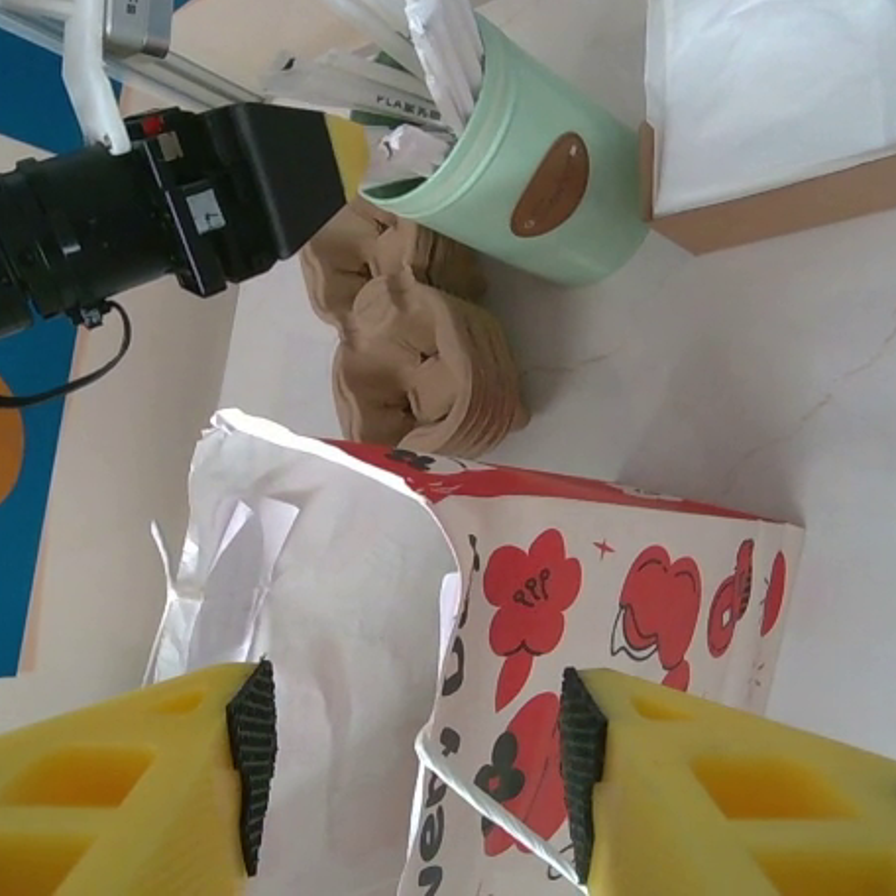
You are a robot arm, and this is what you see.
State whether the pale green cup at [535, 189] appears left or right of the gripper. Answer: Right!
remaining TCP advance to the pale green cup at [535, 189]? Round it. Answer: 0.34 metres.
